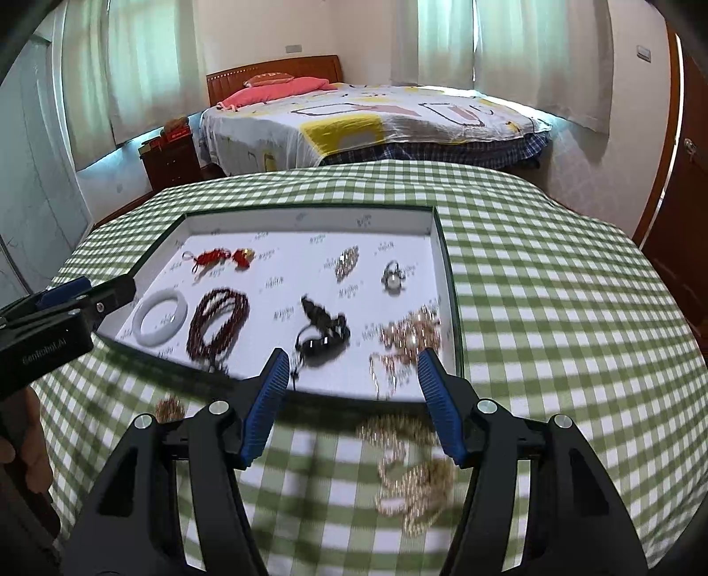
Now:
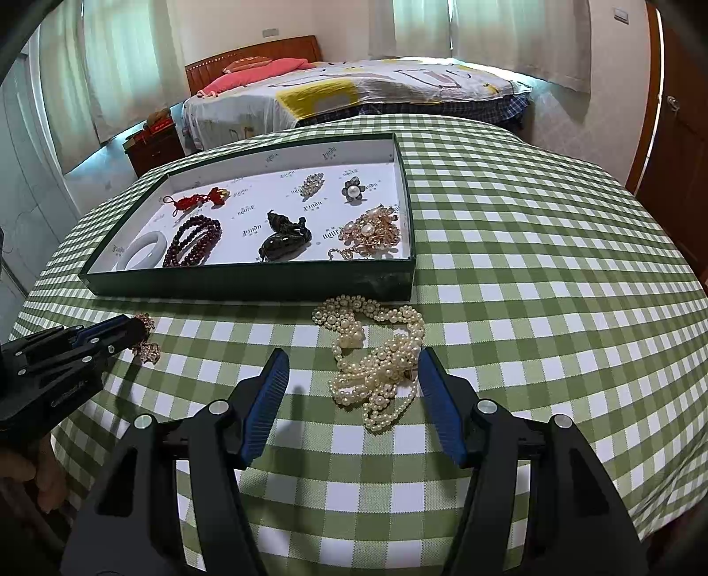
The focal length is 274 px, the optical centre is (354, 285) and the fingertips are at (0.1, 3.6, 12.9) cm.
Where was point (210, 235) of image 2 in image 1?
[238, 314]
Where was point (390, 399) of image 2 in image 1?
[425, 509]
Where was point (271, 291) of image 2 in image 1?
[311, 400]
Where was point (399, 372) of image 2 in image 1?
[436, 492]
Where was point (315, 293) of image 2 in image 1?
[358, 407]
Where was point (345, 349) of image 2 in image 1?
[388, 468]
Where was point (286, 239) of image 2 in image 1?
[326, 342]
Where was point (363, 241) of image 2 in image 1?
[405, 348]
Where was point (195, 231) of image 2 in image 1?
[220, 302]
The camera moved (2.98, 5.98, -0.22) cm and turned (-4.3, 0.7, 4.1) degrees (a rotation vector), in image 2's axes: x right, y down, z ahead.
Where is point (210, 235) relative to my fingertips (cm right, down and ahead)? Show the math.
Match in image 1: (238, 314)
Lens distortion: too large to triangulate
Depth ≈ 21.8 cm
Right of the camera ≈ -12.9 cm
Down from the camera ≈ -4.5 cm
Offset = (right, down, depth) − fingertips = (-12.9, -4.5, 21.8) − (0.1, 3.6, 12.9) = (-13.0, -8.1, 8.9) cm
Would closing now pinch that exact spot? no
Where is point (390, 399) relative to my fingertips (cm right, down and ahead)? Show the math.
Match in image 1: (425, 509)
Lens distortion: too large to triangulate
Depth ≈ 12.3 cm
Right of the camera ≈ 1.7 cm
Down from the camera ≈ 5.5 cm
Offset = (right, down, depth) − fingertips = (1.7, 5.5, 12.3) − (0.1, 3.6, 12.9) = (1.6, 1.9, -0.6) cm
Would closing now pinch that exact spot? maybe
